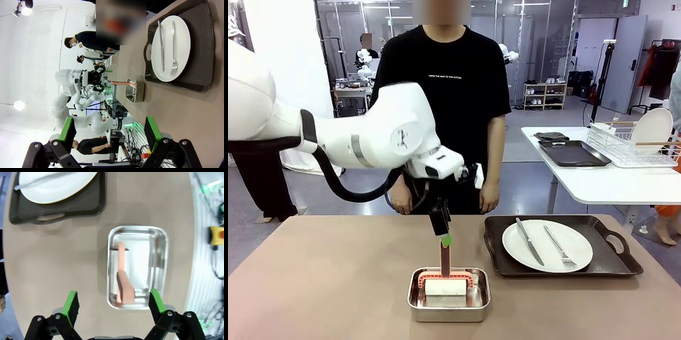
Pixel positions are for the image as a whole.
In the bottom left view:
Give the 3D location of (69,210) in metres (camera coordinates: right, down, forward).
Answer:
(-0.106, -0.118, 0.294)

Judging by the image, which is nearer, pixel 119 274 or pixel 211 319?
pixel 119 274

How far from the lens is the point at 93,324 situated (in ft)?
1.13

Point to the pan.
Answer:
(137,231)

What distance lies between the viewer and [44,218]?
0.978 ft

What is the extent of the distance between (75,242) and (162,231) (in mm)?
207

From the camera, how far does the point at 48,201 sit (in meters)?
0.27

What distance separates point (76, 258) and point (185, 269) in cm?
30.0

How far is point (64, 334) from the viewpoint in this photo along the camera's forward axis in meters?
0.07

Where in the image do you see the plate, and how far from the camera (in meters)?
(56, 185), 0.267 meters

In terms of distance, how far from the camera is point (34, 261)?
31.5cm

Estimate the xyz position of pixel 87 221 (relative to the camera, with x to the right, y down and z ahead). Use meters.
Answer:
(-0.059, -0.089, 0.301)

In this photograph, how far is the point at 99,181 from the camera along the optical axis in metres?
0.28

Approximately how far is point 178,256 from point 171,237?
5.7cm

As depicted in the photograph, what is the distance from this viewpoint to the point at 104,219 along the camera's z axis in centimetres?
30.0

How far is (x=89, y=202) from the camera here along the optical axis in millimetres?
290

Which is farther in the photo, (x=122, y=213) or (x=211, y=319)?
(x=211, y=319)

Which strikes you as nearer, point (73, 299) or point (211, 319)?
point (73, 299)

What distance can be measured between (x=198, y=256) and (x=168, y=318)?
0.51 m
